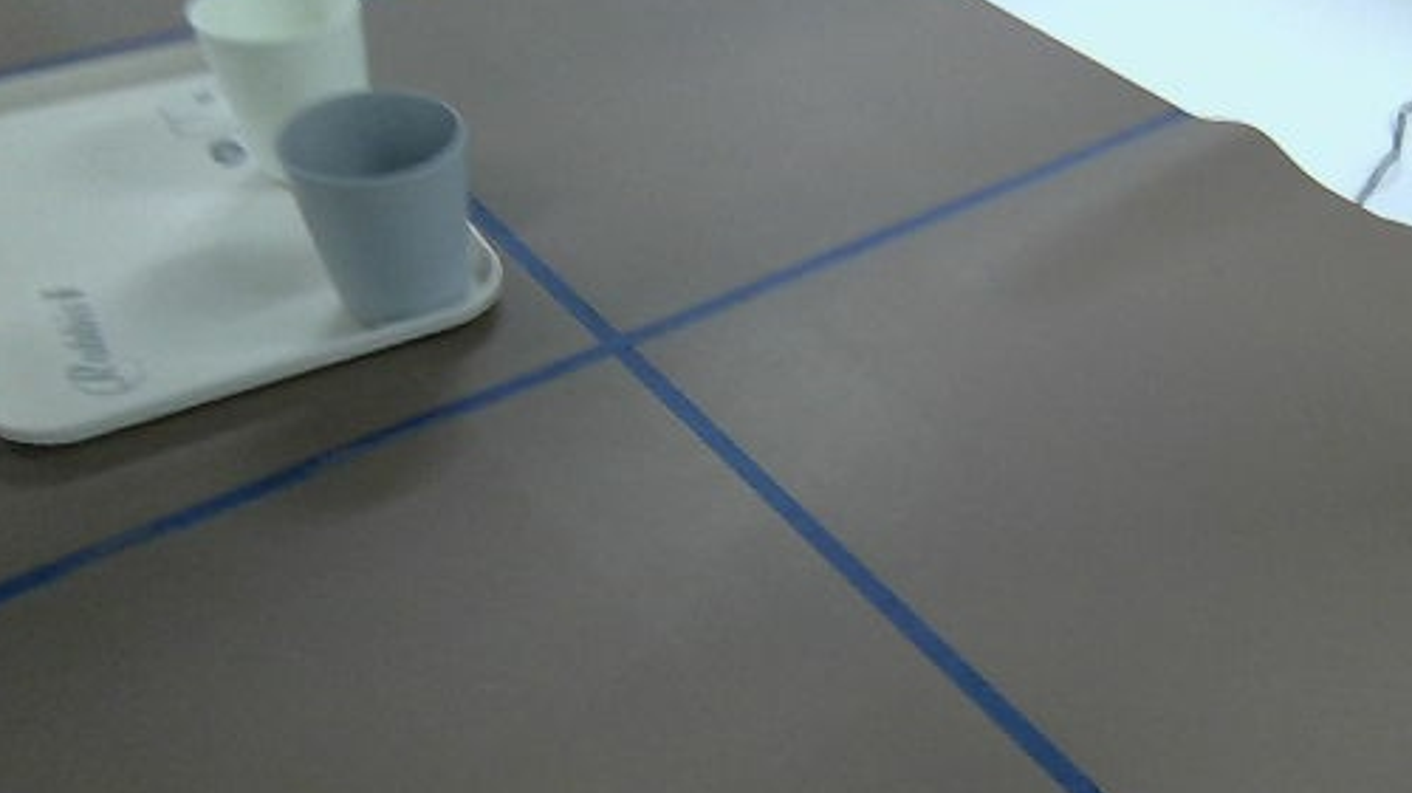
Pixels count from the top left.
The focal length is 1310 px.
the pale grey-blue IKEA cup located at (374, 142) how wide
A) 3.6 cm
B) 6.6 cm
B
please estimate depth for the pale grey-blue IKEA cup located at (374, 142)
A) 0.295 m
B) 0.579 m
B
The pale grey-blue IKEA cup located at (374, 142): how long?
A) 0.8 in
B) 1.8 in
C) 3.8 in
C
